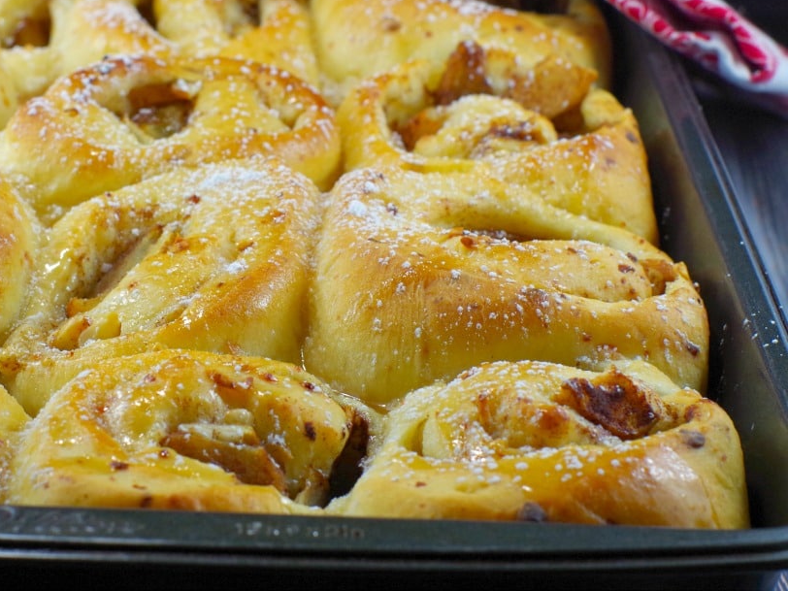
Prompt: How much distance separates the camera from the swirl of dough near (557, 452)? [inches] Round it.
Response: roughly 14 in

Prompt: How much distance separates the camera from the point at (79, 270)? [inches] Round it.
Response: roughly 16 in

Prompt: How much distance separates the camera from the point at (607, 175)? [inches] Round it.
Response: roughly 17 in

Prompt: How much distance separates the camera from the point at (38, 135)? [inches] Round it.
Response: roughly 17 in

